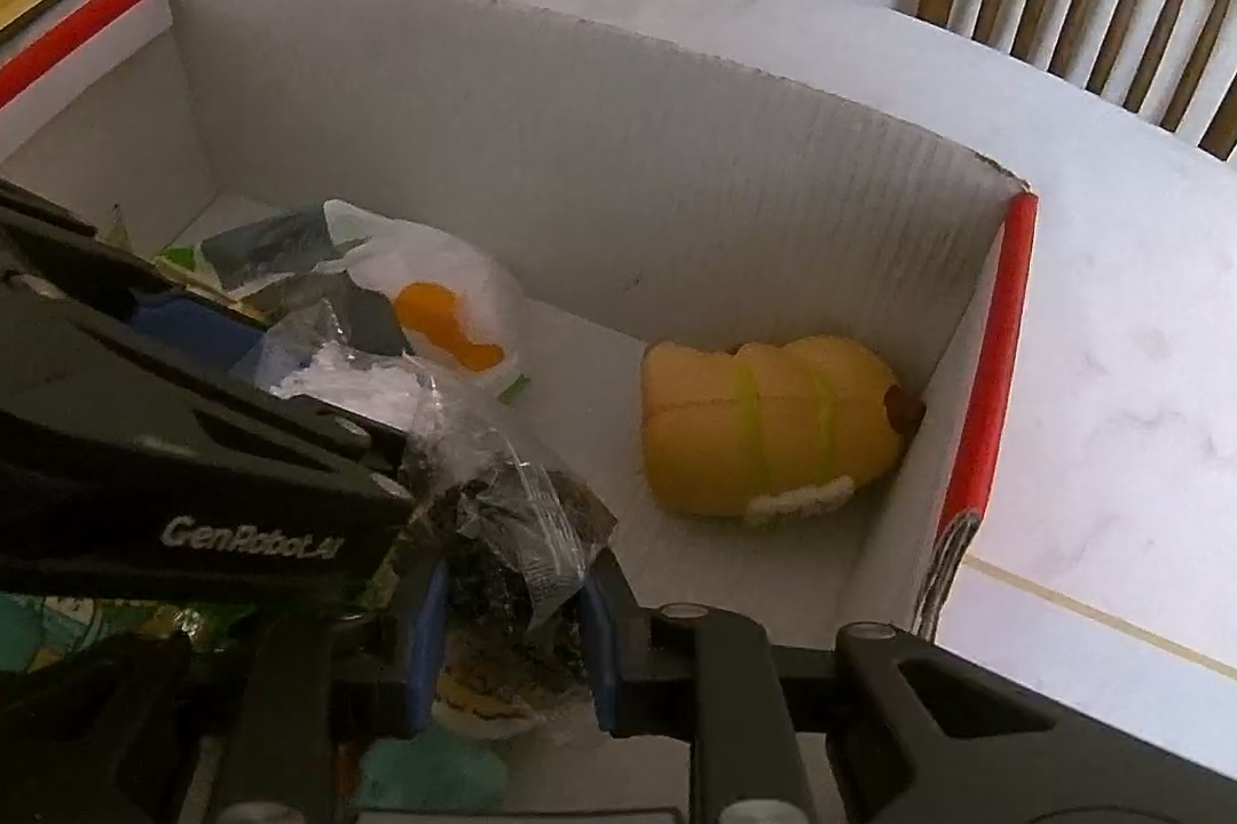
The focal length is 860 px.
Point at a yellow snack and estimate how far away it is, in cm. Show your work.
Location: (753, 433)
Edge pixels: (778, 346), (786, 513)
Apparent size = √((786 − 778)² + (513 − 346)²) = 167 px
Physical size ≈ 4.4 cm
Depth = focal length × physical size ÷ apparent size = 860 × 4.4 ÷ 167 = 22.7 cm
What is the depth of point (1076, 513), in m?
0.236
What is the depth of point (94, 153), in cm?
26.1
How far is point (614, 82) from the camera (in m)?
0.214
